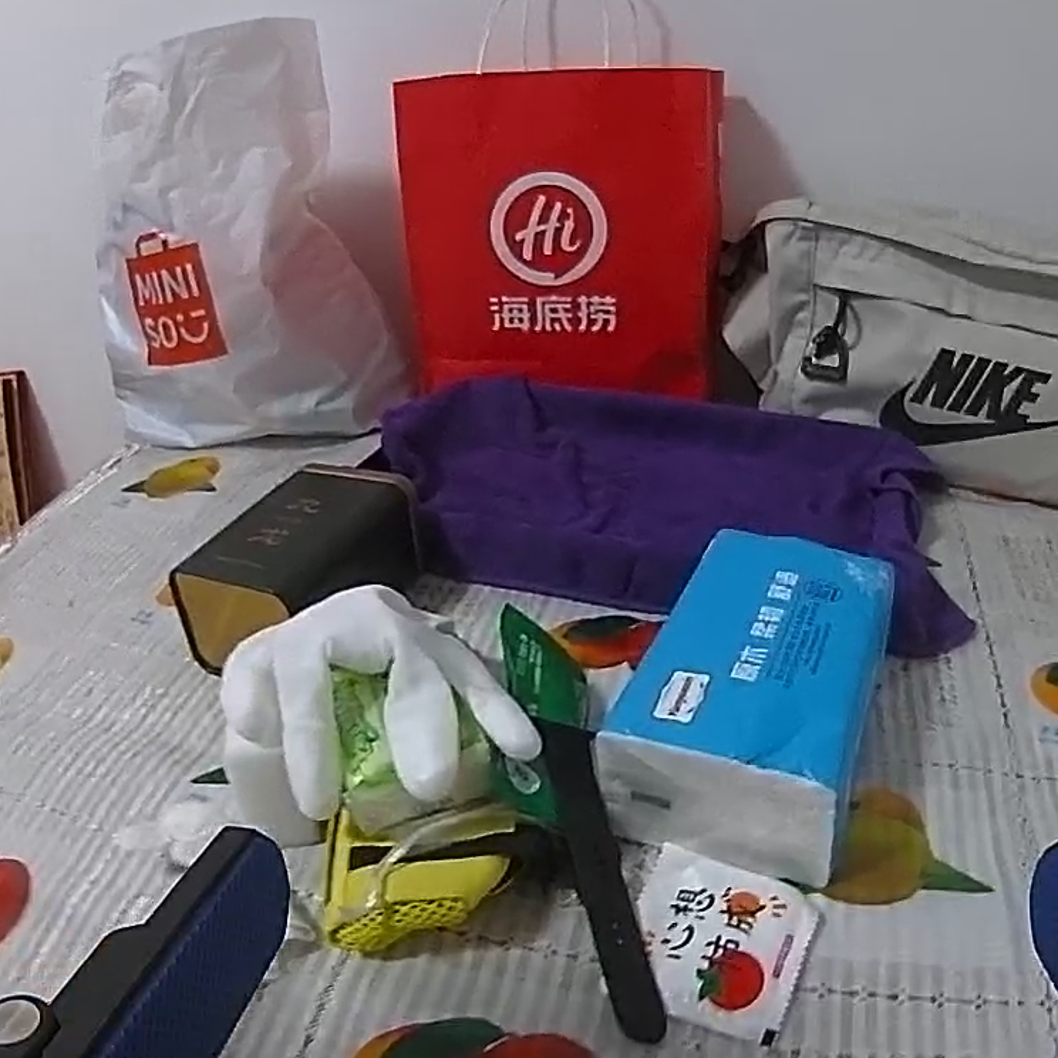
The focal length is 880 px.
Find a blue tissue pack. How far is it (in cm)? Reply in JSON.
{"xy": [725, 750], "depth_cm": 29.6}
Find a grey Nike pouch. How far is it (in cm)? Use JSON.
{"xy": [1050, 377], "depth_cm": 54.5}
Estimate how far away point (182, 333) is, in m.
0.560
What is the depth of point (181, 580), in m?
0.381
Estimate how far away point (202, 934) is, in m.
0.081
